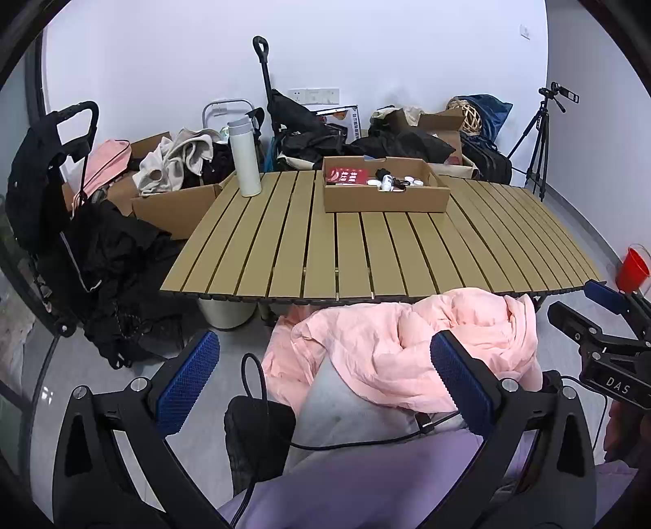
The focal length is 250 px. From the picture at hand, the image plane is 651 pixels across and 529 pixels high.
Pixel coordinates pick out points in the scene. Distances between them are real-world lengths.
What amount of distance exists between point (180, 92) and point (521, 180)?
201.1cm

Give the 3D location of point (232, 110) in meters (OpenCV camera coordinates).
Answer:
(-0.461, -0.761, 1.053)

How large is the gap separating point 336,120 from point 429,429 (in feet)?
3.88

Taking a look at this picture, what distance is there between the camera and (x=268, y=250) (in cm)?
49.1

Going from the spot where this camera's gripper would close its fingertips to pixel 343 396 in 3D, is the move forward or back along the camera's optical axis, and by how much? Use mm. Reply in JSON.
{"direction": "forward", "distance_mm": 130}

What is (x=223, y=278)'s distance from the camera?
43.8cm

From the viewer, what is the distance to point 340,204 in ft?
1.86

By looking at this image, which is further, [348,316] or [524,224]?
[524,224]

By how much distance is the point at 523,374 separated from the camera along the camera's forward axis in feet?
0.68

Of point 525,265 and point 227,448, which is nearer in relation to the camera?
point 227,448

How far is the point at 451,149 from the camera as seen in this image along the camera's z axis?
0.72 metres

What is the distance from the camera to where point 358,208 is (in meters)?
0.57

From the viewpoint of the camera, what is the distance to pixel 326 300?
0.40 m

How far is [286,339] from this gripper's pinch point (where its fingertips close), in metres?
0.33

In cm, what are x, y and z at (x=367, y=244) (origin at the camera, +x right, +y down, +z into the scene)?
(8.7, -3.1, 49.5)

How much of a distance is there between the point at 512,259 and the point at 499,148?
3.731ft

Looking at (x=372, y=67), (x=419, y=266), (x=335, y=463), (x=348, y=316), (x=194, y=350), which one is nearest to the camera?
(x=194, y=350)

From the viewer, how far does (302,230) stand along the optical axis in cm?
53.7

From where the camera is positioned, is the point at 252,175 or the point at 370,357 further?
the point at 252,175

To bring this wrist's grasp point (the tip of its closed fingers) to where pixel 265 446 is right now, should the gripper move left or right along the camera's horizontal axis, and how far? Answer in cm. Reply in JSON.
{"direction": "left", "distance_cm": 6.9}

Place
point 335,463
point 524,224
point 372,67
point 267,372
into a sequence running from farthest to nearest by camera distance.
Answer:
point 372,67, point 524,224, point 267,372, point 335,463

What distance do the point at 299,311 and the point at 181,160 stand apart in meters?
0.68

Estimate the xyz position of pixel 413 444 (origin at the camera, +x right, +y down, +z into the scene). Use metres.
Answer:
(0.093, 0.191, 0.195)

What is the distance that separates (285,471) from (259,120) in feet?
3.97

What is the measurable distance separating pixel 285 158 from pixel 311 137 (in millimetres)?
132

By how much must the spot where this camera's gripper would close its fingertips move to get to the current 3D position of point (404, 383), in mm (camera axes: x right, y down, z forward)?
(85, 94, 99)

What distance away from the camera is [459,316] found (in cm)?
29.6
